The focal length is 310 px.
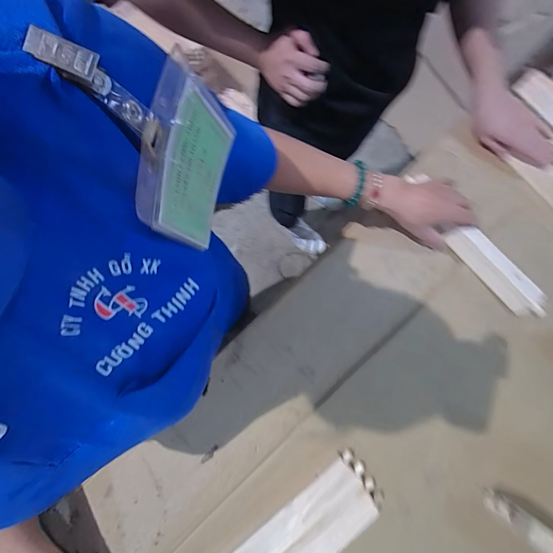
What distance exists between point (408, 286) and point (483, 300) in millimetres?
106

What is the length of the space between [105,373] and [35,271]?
3.04 inches

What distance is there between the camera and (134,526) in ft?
1.398

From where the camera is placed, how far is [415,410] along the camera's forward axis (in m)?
0.455

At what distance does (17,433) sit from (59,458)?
4.5cm

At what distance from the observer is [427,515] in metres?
0.426

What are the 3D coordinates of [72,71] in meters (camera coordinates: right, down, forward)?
(-0.081, -0.081, 0.124)

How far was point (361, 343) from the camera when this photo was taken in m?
0.476

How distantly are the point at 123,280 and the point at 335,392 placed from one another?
36.8cm

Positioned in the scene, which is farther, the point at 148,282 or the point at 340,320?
the point at 340,320

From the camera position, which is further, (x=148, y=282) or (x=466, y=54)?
(x=466, y=54)

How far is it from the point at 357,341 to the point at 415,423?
0.139 meters

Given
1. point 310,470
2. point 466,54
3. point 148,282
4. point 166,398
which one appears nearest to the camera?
point 148,282

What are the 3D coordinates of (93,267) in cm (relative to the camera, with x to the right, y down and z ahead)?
(-10.1, -0.5, 17.2)

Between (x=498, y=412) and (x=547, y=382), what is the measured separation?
0.277ft

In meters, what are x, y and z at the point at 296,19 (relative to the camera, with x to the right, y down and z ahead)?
(0.029, -0.370, 0.449)

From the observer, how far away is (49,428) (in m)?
0.193

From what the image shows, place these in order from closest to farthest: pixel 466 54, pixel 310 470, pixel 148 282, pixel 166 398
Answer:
pixel 148 282 < pixel 166 398 < pixel 310 470 < pixel 466 54

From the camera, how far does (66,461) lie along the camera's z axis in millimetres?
219

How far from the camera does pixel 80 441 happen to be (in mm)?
216

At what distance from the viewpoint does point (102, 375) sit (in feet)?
0.636

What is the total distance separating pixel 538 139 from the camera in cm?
49.1

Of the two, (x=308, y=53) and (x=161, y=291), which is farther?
(x=308, y=53)
